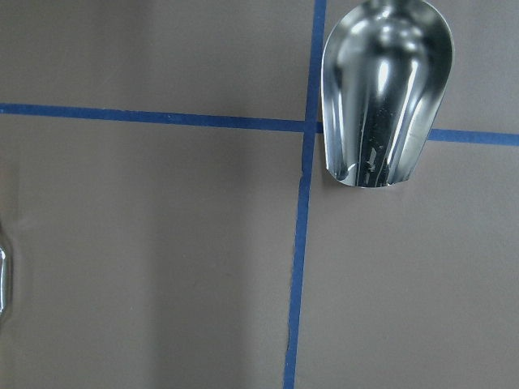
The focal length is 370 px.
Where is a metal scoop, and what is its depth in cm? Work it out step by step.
Position in the image: (388, 57)
Opposite edges: (322, 93), (443, 93)
Size in pixels = 443 − 322 = 121 px
Real size ≈ 9.2 cm
Depth = focal length × real size ÷ size in pixels = 370 × 9.2 ÷ 121 = 28.1 cm
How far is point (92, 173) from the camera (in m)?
0.347
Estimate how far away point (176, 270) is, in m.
0.346
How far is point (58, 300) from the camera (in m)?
0.357
